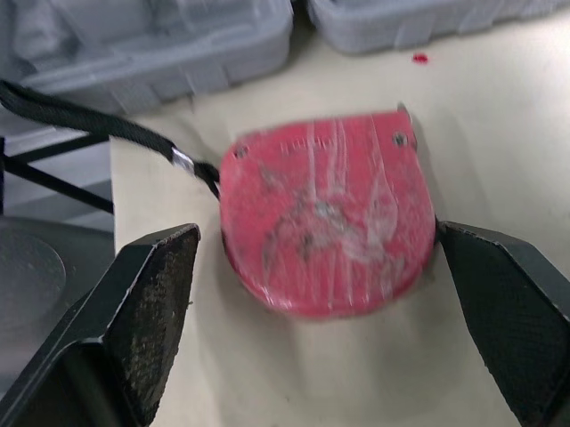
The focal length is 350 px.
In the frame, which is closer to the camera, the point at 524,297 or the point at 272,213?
the point at 524,297

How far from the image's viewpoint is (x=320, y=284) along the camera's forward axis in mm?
82

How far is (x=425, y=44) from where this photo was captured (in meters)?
0.13

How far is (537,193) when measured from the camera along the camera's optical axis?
105 mm

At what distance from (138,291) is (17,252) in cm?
19.4

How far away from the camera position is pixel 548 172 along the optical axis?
4.12 inches

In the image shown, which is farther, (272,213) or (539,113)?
(539,113)

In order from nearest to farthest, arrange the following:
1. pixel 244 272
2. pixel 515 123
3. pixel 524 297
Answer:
pixel 524 297
pixel 244 272
pixel 515 123

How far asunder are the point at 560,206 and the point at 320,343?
0.267 feet

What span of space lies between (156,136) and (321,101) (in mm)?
56

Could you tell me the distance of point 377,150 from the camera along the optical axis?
96 millimetres

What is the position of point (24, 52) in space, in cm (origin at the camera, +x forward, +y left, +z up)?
(12.1, 9.2, 5.7)

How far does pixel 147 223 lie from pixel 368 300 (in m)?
0.07

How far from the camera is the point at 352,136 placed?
9.8 centimetres

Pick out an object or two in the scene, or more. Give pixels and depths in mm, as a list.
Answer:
- black strap (108, 124): 107 mm
- tape measure (326, 213): 89 mm

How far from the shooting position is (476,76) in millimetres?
120

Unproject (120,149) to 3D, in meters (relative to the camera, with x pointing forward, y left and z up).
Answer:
(0.116, 0.055, 0.021)

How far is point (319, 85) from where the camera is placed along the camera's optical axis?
12.1cm
